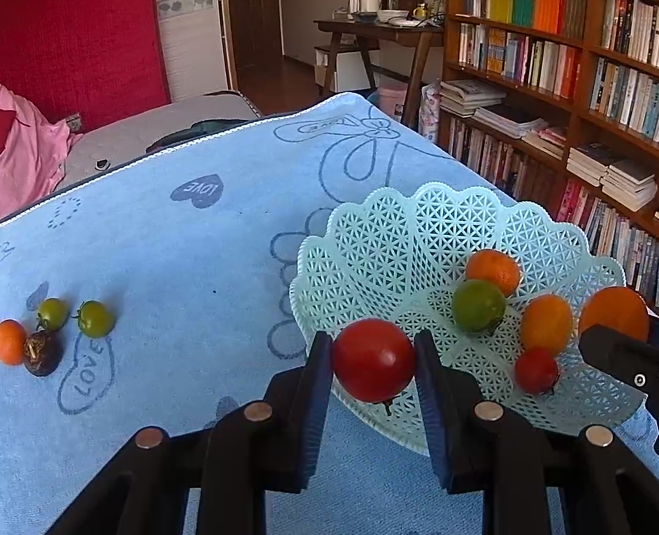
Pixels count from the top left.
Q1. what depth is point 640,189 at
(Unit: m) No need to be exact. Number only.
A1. 0.94

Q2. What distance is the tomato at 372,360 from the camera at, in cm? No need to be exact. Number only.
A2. 11

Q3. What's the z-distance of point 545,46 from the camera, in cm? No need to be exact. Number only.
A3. 111

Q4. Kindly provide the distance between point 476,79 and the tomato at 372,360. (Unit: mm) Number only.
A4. 1959

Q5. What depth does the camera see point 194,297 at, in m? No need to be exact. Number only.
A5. 0.28

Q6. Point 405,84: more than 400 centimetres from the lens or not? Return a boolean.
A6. False

